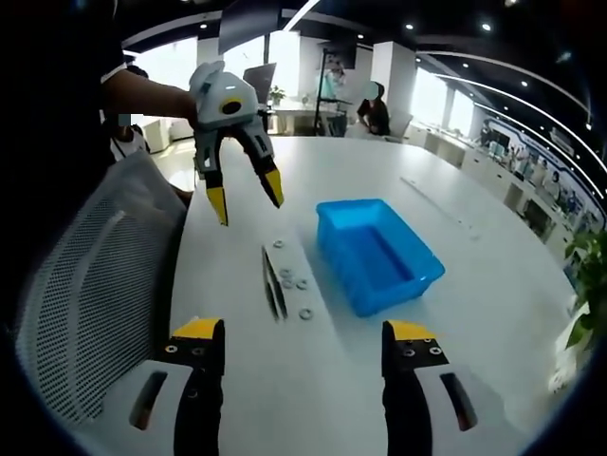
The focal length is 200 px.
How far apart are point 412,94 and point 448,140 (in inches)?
64.37

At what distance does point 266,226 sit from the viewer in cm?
32.4

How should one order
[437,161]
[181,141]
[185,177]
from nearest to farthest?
1. [437,161]
2. [185,177]
3. [181,141]

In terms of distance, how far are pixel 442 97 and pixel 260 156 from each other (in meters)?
5.14

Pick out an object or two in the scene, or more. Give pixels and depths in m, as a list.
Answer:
- container (365, 290): 0.184 m
- tweezers (271, 281): 0.241 m

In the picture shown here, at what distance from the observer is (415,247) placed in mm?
246

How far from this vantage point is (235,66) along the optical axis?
255.8cm

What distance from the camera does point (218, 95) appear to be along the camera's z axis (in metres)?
0.17

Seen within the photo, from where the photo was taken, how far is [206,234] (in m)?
0.30

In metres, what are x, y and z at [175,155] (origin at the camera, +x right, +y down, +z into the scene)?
(-2.231, -1.321, 2.747)

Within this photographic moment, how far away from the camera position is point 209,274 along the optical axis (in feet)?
0.78

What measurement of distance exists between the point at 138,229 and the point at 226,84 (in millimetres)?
226

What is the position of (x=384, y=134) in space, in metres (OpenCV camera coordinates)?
(1.003, -1.238, 2.189)

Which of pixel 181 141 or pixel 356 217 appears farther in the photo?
pixel 181 141

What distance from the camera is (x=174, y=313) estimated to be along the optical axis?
0.19 meters

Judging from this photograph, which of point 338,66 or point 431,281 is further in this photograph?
point 338,66

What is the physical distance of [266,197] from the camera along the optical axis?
1.297 feet

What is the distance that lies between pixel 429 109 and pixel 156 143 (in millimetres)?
5663
